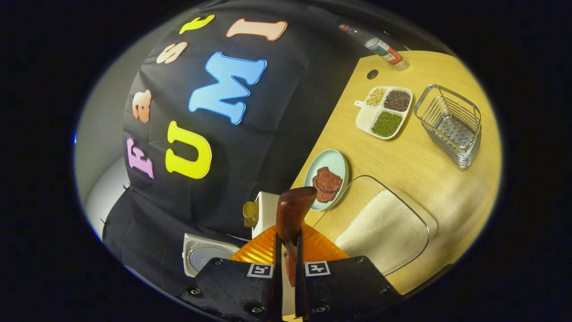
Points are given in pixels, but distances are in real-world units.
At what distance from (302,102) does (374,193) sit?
0.470 meters

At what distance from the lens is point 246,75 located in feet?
1.519

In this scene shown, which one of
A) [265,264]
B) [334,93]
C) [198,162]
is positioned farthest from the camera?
[198,162]

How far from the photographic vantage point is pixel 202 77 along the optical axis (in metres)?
0.440

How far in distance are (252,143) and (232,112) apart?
0.186 meters

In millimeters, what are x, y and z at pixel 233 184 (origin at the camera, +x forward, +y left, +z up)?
(723, 289, -124)

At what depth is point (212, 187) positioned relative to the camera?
72.4 centimetres

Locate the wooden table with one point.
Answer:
[415, 165]

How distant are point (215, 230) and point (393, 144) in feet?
4.043

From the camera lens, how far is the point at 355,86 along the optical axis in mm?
415

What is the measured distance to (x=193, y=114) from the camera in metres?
0.527

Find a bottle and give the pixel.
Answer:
(380,45)

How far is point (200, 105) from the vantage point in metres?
0.509

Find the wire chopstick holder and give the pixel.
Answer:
(450, 125)

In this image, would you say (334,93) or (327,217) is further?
(334,93)

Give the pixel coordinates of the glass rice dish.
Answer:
(385, 230)

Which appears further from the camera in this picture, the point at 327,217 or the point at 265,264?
the point at 327,217

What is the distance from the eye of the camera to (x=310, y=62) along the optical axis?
1.444ft

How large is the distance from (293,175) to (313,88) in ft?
1.543

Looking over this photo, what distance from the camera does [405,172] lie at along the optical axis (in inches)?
7.63

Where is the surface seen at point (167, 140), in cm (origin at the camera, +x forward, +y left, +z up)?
(57.1, 65.7, 14.6)

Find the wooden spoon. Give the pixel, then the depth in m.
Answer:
[291,210], 0.096 m
